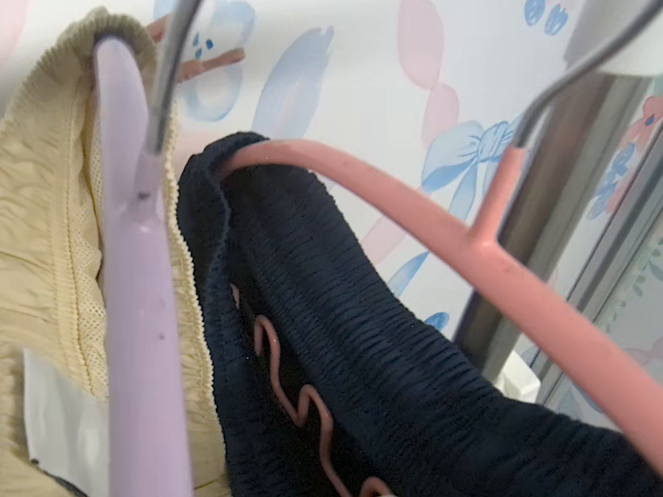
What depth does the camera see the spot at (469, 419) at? 163 mm.
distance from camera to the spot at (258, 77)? 350 mm.
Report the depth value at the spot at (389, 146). 448 mm.
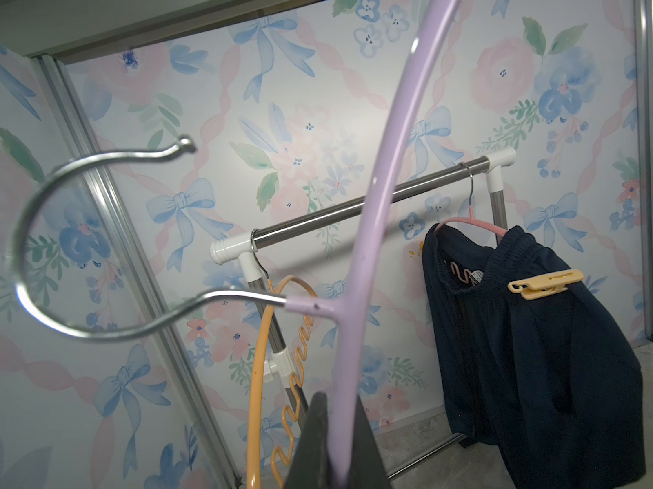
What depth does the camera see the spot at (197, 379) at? 678 mm.
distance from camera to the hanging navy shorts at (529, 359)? 333 mm.
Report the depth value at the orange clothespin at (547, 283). 269 mm.
